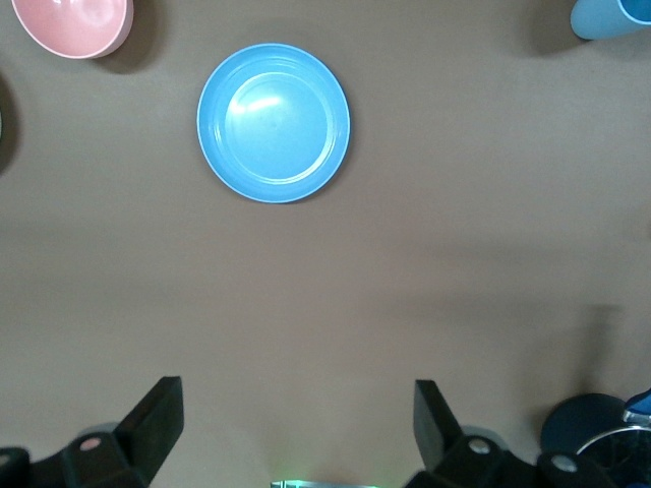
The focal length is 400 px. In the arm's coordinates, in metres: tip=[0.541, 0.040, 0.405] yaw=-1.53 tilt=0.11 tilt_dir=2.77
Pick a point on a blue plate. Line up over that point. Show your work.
Blue plate: at (272, 114)
Spot straight below the gripper: (330, 226)
Offset right in the image: about -0.075 m
Offset up in the image: about 0.152 m
Image right, in the arm's axes = (cos(yaw), sin(yaw)) = (cos(-1.53), sin(-1.53)) = (0.041, -0.999)
Image up, in the arm's axes = (-sin(yaw), cos(yaw)) = (0.999, 0.041)
Move = offset right * image right + offset up * image up = -0.075 * (0.041, -0.999) + 0.152 * (0.999, 0.041) = (0.149, 0.081) m
Target = tip + move = (0.541, 0.040) + (0.149, 0.081) = (0.690, 0.121) m
Length of the move = sqrt(0.149^2 + 0.081^2) = 0.170 m
Lined up already (within 0.02 m)? 0.170 >= 0.02, so no
